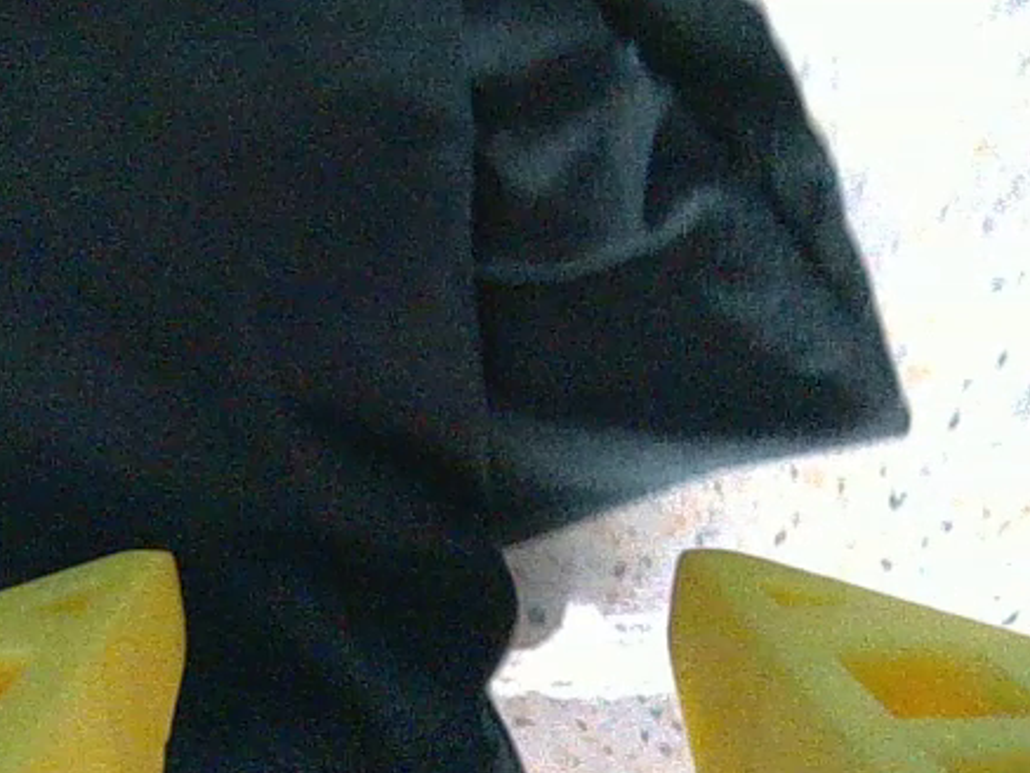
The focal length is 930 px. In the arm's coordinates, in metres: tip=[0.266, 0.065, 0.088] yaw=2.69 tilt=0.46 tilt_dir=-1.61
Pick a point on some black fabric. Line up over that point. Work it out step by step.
Black fabric: pixel (121, 69)
Spot straight below the gripper: (499, 439)
Error right in the picture ~ -0.062 m
Error up in the picture ~ 0.063 m
Picture right, in the arm's axes = (cos(yaw), sin(yaw)) = (cos(2.69), sin(2.69)) = (-0.900, 0.436)
Picture up, in the arm's axes = (-sin(yaw), cos(yaw)) = (-0.436, -0.900)
Move = error right * picture right + error up * picture up = -0.062 * (-0.900, 0.436) + 0.063 * (-0.436, -0.900) = (0.028, -0.084) m
Goal = tip + move = (0.266, 0.065) + (0.028, -0.084) = (0.294, -0.019) m
Length of the move = sqrt(0.028**2 + (-0.084)**2) = 0.089 m
Lined up already (within 0.02 m)? 0.089 >= 0.02, so no
